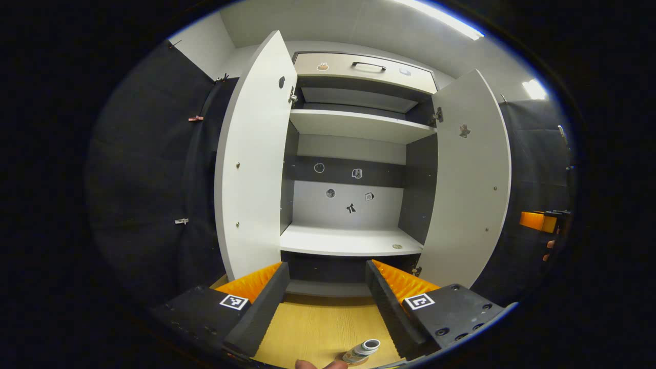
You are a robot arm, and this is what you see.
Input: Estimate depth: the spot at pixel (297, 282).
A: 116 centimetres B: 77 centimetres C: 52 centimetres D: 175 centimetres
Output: C: 52 centimetres
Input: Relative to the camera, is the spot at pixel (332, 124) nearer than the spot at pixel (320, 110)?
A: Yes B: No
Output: B: No
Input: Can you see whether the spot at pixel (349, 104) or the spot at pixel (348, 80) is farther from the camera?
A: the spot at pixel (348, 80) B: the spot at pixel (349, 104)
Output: B: the spot at pixel (349, 104)
